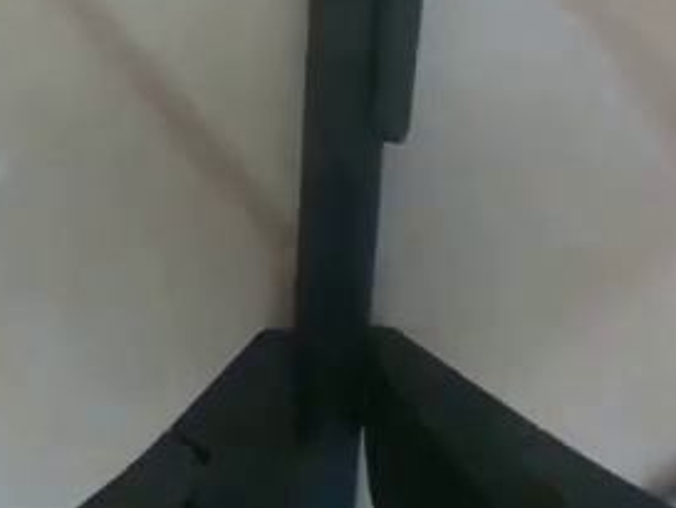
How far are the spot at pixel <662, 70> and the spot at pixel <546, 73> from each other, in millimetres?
approximately 15 millimetres

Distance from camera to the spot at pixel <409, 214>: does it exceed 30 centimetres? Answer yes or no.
no

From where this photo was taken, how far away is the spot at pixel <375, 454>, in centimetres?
approximately 9.6 centimetres

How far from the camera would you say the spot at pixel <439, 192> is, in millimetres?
approximately 110 millimetres

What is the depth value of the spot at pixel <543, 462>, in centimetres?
approximately 7.2 centimetres

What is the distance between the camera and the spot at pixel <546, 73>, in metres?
approximately 0.107 metres

